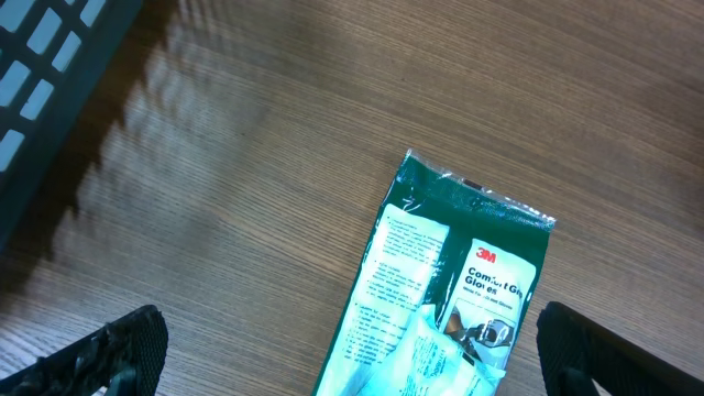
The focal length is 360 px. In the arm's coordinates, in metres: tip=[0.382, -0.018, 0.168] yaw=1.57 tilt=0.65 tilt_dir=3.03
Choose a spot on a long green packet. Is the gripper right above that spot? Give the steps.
Long green packet: pixel (453, 257)
Spot straight below the gripper: (330, 288)
Error right in the image: about 0.091 m
Error up in the image: about 0.024 m
Image right, in the arm's axes = (cos(yaw), sin(yaw)) = (cos(1.57), sin(1.57)) = (0.001, 1.000)
Image up, in the arm's axes = (-sin(yaw), cos(yaw)) = (-1.000, 0.001)
Move = error right * image right + error up * image up = 0.091 * (0.001, 1.000) + 0.024 * (-1.000, 0.001) = (-0.024, 0.091) m
New position = tip + move = (0.382, -0.018) + (-0.024, 0.091) = (0.358, 0.073) m
Distance to move = sqrt((-0.024)^2 + 0.091^2) = 0.094 m
Lined up (within 0.02 m)? 0.094 >= 0.02, so no
